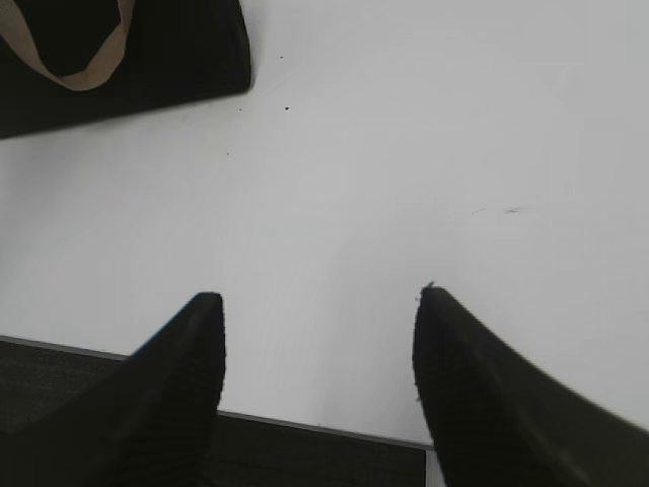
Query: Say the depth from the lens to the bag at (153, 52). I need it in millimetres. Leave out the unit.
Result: 399
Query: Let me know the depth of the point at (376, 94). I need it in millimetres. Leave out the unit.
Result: 460
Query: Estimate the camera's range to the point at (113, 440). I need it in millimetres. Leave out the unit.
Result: 64
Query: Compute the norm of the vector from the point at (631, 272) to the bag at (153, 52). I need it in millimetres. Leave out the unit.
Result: 392
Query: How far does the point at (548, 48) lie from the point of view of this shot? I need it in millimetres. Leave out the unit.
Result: 484
